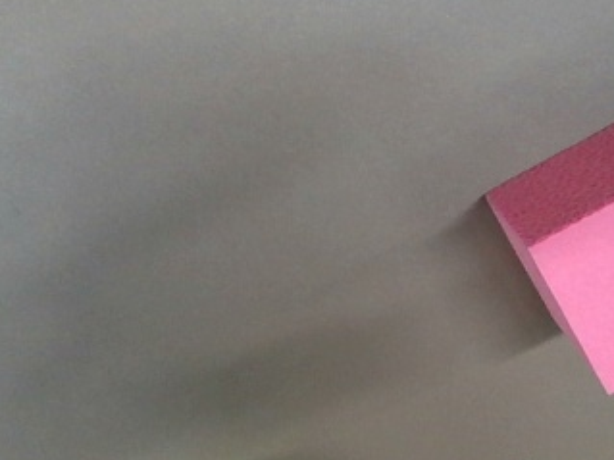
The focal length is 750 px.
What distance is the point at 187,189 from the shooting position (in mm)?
277

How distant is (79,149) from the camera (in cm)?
27.3

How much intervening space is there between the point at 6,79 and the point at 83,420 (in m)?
0.140

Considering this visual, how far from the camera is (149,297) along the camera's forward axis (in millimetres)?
292

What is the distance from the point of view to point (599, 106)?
263 millimetres

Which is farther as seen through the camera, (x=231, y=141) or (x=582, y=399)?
(x=582, y=399)

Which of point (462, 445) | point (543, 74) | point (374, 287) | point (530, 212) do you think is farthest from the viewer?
point (462, 445)

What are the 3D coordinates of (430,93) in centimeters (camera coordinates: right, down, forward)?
(4.4, -4.9, 26.3)

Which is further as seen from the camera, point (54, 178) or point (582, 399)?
point (582, 399)

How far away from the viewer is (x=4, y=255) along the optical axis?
0.287 meters

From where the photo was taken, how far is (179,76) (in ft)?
0.864

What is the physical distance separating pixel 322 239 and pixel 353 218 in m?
0.014

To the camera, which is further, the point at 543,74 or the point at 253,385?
the point at 253,385

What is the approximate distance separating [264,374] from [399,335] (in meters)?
0.056

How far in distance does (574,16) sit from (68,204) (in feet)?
0.639

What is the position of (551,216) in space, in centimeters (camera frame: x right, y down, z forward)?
(7.6, -0.4, 22.9)

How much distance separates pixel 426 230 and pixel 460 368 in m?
0.061

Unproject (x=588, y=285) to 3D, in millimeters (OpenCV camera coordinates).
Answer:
(85, 17, 222)

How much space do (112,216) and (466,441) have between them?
0.558ft

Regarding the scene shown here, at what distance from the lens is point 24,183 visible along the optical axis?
0.911 ft

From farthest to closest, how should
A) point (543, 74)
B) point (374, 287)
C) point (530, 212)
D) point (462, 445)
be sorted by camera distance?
point (462, 445) → point (374, 287) → point (543, 74) → point (530, 212)

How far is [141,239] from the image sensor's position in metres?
0.284

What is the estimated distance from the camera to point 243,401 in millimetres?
306
